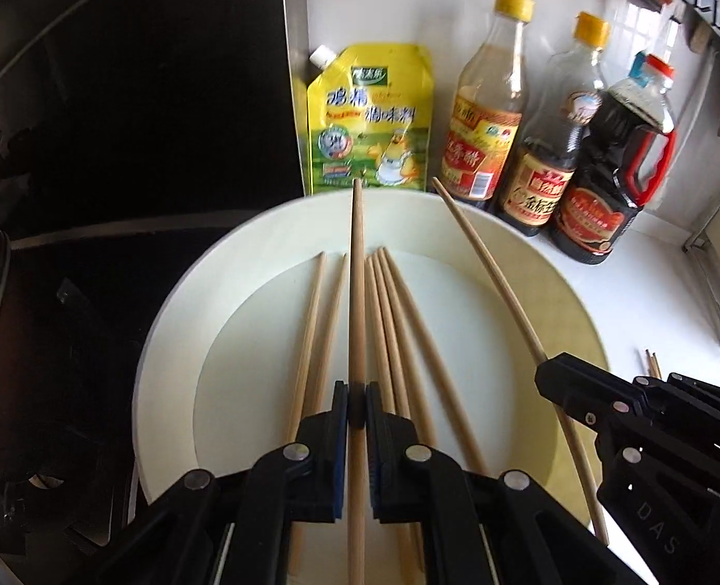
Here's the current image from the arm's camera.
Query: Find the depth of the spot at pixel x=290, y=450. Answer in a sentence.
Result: The camera's distance to the spot at pixel x=290, y=450 comes out to 0.077 m.
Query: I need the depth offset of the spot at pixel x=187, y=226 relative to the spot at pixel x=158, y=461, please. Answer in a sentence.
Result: Relative to the camera, the spot at pixel x=187, y=226 is deeper than the spot at pixel x=158, y=461 by 0.188 m.
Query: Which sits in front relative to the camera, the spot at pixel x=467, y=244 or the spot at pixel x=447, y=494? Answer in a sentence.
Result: Looking at the spot at pixel x=467, y=244 and the spot at pixel x=447, y=494, what sits nearer the lens is the spot at pixel x=447, y=494.
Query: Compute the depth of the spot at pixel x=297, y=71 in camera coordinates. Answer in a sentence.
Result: The camera is separated from the spot at pixel x=297, y=71 by 0.217 m.
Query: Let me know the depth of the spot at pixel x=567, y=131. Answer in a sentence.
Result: The distance between the lens and the spot at pixel x=567, y=131 is 0.220 m.
